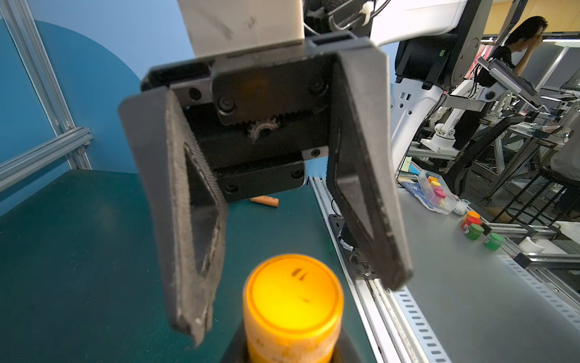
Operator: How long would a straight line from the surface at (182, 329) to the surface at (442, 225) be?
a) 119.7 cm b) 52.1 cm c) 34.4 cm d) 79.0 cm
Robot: d
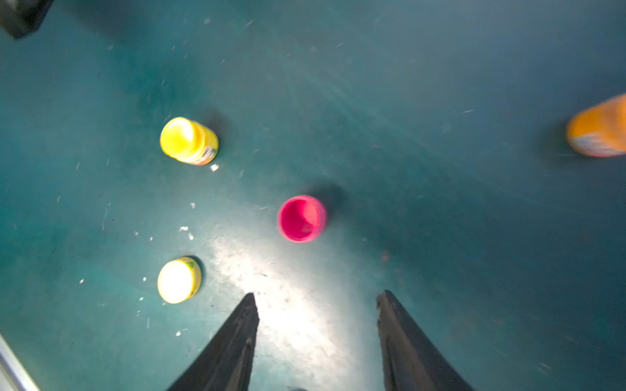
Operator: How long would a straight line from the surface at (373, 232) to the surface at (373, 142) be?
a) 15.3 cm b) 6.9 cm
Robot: b
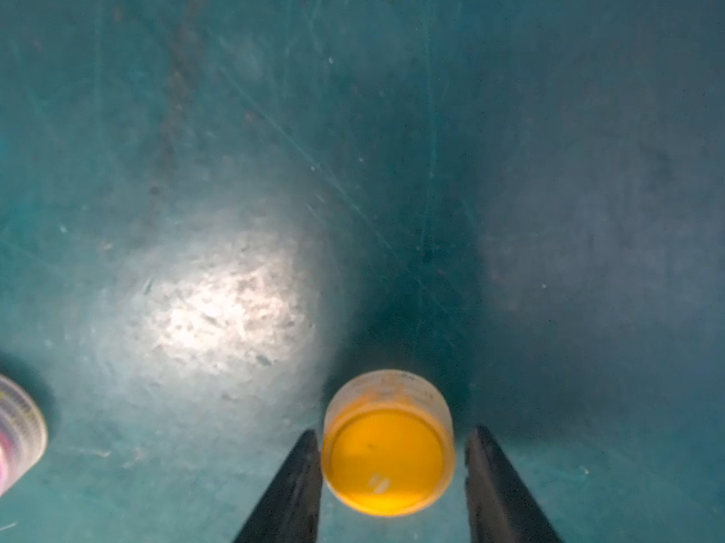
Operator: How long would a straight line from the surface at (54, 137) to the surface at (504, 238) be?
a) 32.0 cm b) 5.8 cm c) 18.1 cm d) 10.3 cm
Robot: d
